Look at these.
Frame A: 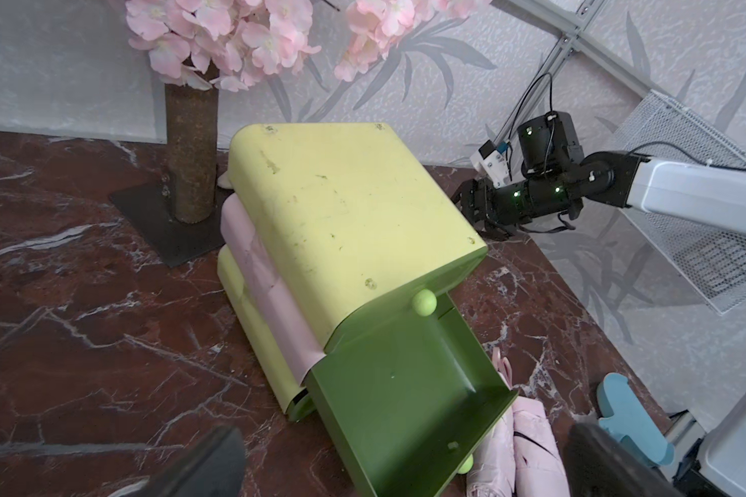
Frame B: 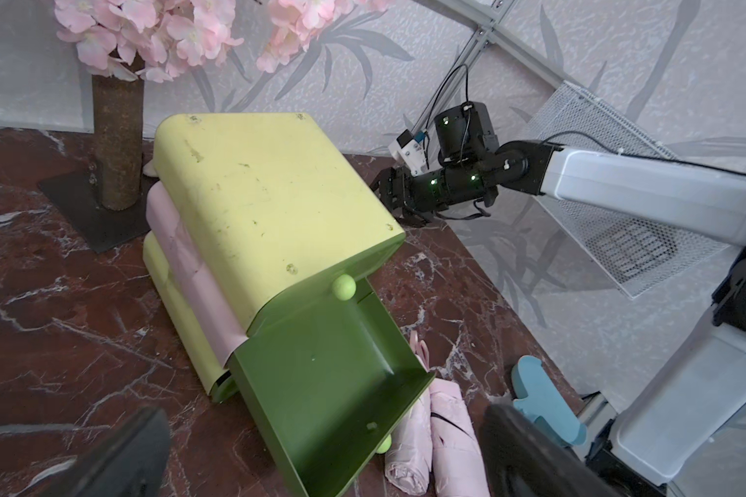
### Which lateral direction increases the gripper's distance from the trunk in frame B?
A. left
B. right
B

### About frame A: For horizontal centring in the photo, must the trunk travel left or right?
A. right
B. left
A

